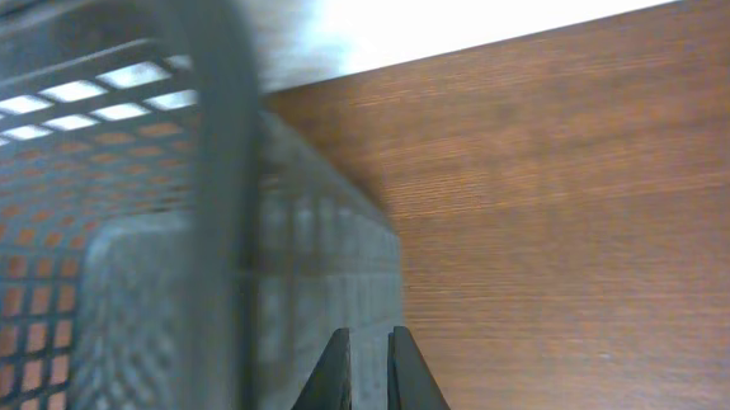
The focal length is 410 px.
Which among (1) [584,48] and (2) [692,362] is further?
(1) [584,48]

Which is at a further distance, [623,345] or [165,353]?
[165,353]

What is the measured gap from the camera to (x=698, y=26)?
299 millimetres

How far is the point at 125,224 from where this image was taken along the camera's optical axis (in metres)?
0.439

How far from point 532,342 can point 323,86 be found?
300mm

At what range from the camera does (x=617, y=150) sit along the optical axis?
0.308 m

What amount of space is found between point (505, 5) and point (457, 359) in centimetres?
28.0

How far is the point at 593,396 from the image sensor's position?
292mm

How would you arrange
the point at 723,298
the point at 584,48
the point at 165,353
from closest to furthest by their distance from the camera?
the point at 723,298
the point at 584,48
the point at 165,353

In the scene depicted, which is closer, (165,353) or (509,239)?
(509,239)

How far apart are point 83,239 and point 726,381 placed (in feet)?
1.858

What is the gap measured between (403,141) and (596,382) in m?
0.242

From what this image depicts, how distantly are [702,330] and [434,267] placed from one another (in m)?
0.189

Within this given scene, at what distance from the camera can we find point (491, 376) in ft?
1.045

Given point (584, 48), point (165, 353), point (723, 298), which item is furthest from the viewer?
point (165, 353)

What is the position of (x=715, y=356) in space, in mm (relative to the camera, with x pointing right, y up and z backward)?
(235, -101, -269)

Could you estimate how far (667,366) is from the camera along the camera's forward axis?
10.94 inches

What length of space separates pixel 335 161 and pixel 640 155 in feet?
0.832

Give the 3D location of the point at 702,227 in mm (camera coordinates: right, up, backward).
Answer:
(238, -16, -281)

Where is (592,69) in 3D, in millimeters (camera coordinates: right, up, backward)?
(183, 109, -323)

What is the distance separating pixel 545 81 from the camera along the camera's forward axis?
335 mm

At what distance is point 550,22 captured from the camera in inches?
13.02

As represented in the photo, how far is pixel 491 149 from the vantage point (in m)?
0.344
